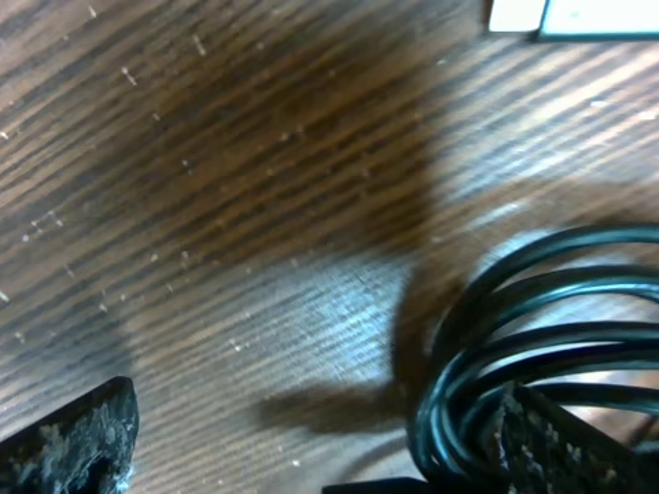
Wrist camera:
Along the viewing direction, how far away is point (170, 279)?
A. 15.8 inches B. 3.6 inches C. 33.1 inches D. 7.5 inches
B. 3.6 inches
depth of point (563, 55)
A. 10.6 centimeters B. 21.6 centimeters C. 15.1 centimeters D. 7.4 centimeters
D. 7.4 centimeters
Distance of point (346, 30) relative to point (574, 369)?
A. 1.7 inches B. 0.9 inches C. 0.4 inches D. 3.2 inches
D. 3.2 inches
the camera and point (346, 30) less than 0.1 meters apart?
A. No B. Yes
B. Yes
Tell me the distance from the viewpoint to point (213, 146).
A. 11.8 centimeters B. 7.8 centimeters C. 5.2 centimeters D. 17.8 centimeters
B. 7.8 centimeters
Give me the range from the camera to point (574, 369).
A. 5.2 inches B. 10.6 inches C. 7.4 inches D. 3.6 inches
D. 3.6 inches
